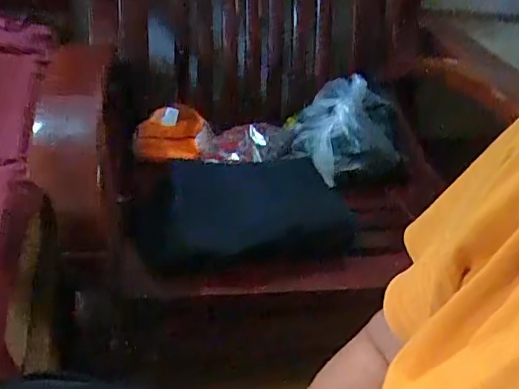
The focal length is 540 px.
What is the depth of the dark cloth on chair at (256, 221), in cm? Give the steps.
Edges: (130, 221), (347, 204)
Actual span ≈ 35.2 cm
Span in pixels = √((347 − 130)² + (221 − 204)²) = 218 px
Depth = focal length × actual span ÷ span in pixels = 540 × 35.2 ÷ 218 = 87.2 cm
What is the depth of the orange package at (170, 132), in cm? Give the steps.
Edges: (133, 136), (208, 136)
Actual span ≈ 14.2 cm
Span in pixels = 208 − 133 = 75 px
Depth = focal length × actual span ÷ span in pixels = 540 × 14.2 ÷ 75 = 102.2 cm
